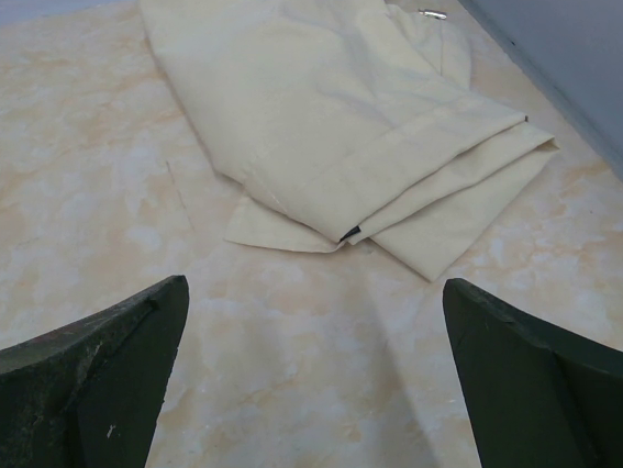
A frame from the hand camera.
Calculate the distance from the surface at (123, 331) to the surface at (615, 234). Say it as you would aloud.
twenty-six centimetres
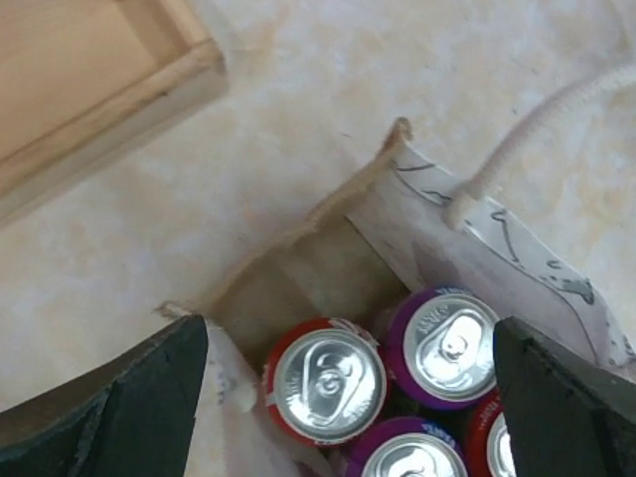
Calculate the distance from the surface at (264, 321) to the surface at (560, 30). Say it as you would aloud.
thirty-two centimetres
